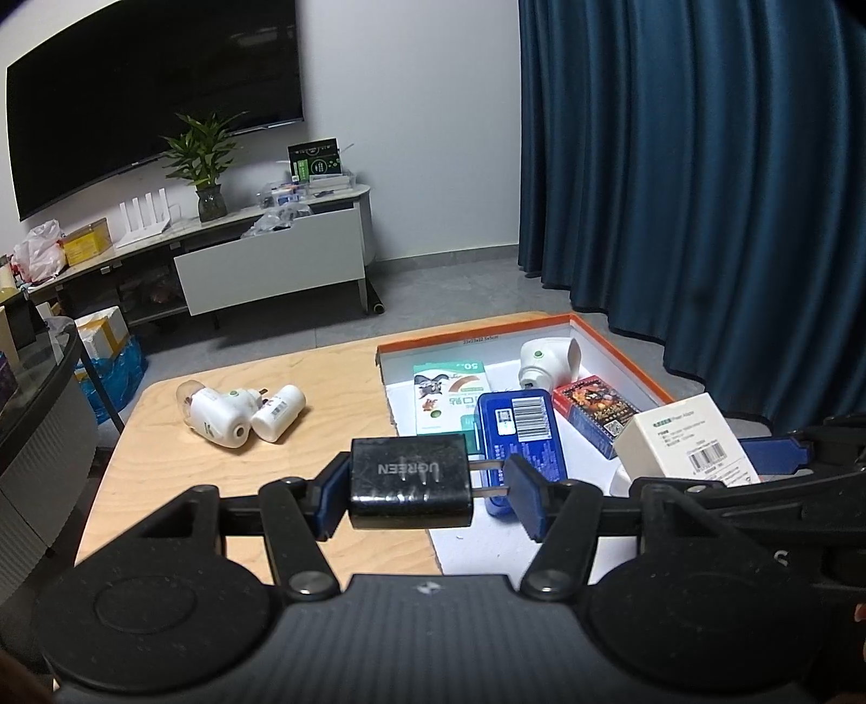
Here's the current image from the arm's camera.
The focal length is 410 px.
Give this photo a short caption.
A gripper holds a black plug above a table of small household items in a living room.
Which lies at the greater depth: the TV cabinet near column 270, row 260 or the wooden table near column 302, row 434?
The TV cabinet.
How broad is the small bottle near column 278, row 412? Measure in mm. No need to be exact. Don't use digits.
Thirty-two millimetres.
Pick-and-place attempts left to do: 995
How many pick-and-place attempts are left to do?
There are 995 pick-and-place attempts left to do.
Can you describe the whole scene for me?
A black gripper is holding a dark plug over a light wooden table, where white bottle-like items sit on the left and a shallow orange-edged tray holds several small packages on the right. Behind the table are a low cabinet with a plant and a white router on it, a large wall-mounted TV, and a long dark blue curtain.
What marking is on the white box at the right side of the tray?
It has a black barcode printed on it, along with some small text.
